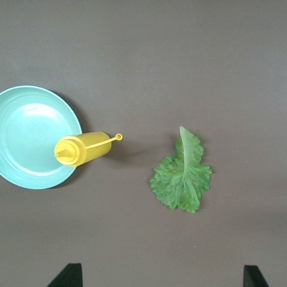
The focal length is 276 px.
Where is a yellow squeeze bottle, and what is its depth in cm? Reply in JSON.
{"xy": [82, 149], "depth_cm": 40.7}
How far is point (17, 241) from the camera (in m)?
0.595
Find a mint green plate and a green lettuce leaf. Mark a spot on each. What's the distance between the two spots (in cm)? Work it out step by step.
Mint green plate: at (25, 135), depth ~ 54.1 cm
Green lettuce leaf: at (182, 178), depth ~ 54.6 cm
Difference in the image plane ~ 32.2 cm
Depth difference = 54.6 - 54.1 = 0.5 cm
Straight-line distance = sqrt(difference in the image plane**2 + depth difference**2) = sqrt(32.2**2 + 0.5**2) = 32.2 cm
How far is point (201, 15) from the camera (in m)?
0.500
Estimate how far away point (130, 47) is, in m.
0.513
